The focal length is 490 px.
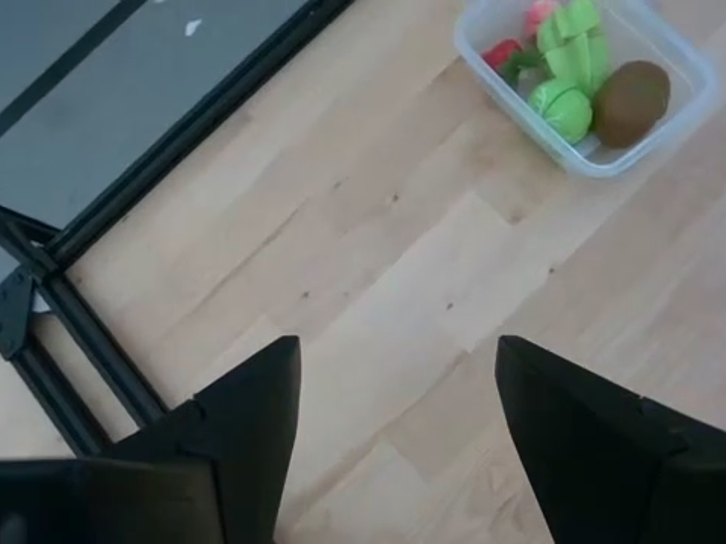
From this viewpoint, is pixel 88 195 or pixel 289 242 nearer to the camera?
pixel 289 242

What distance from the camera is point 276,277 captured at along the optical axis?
16.25 inches

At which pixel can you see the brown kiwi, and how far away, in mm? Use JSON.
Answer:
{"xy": [629, 100], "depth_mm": 355}

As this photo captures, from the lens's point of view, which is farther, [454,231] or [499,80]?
[454,231]

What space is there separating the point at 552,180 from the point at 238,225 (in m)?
0.267

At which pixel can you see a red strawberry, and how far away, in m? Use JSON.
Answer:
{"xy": [502, 56], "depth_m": 0.397}

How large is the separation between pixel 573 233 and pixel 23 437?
0.489 meters

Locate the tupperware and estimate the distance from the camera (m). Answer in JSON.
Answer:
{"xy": [581, 83], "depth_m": 0.373}

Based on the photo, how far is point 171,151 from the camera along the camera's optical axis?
43.1 cm

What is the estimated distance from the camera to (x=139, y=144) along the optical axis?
1.416 meters

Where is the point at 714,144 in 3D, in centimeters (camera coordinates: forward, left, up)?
(38.9, -27.9, 10.2)

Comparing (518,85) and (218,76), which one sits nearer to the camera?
(518,85)

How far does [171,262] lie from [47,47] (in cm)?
157.2

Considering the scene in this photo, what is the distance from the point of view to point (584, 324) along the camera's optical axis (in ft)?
1.227

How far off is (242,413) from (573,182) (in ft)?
1.275

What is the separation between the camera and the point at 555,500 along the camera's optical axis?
0.267 feet

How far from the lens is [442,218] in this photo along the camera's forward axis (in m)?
0.405

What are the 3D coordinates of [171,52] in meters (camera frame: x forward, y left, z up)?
(1.472, 0.579, 0.666)

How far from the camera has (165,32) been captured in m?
1.492

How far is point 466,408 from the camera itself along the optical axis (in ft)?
1.222
